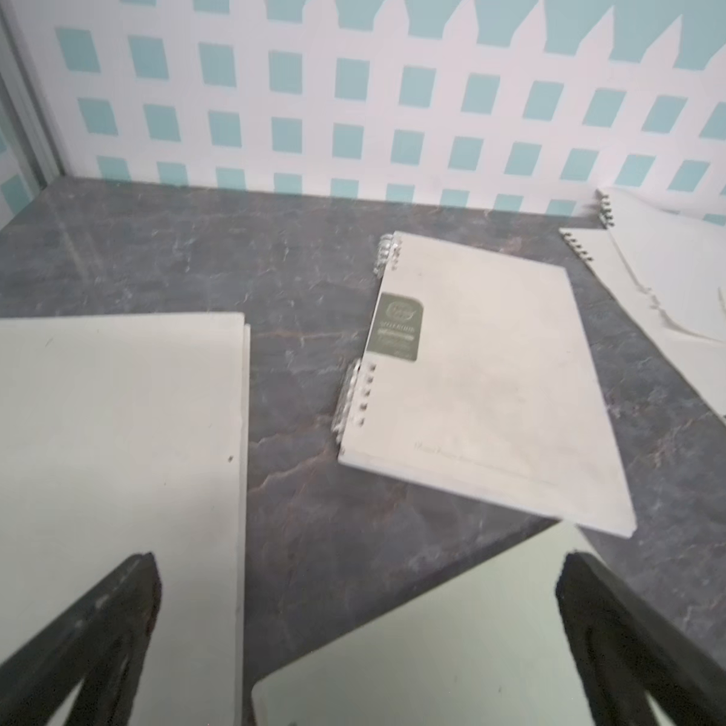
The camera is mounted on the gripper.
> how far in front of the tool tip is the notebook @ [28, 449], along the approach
8.5 centimeters
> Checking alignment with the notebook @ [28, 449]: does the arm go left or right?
left
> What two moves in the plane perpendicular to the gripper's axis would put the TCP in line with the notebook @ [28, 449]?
14.8 centimeters left, 3.3 centimeters down
